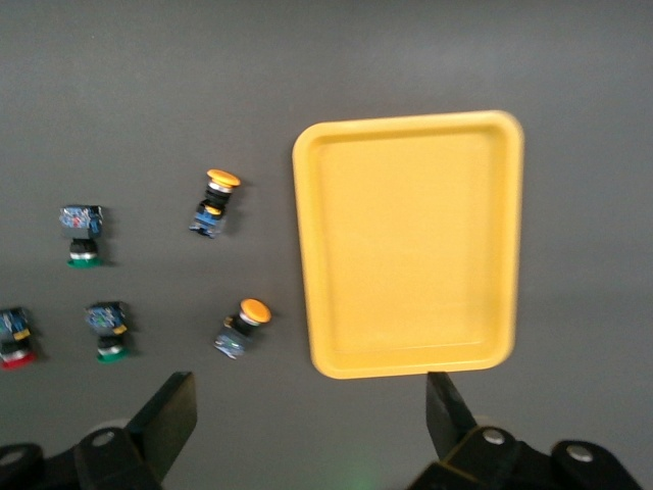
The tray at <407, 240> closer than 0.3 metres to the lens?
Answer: No
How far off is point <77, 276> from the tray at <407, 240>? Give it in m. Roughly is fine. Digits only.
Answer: 0.44
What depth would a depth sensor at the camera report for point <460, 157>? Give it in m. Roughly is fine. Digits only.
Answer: 0.49
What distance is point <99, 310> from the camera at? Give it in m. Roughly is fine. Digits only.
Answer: 0.51
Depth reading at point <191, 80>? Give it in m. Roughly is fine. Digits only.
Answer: 0.46
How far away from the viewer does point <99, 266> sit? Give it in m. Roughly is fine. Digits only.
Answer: 0.52
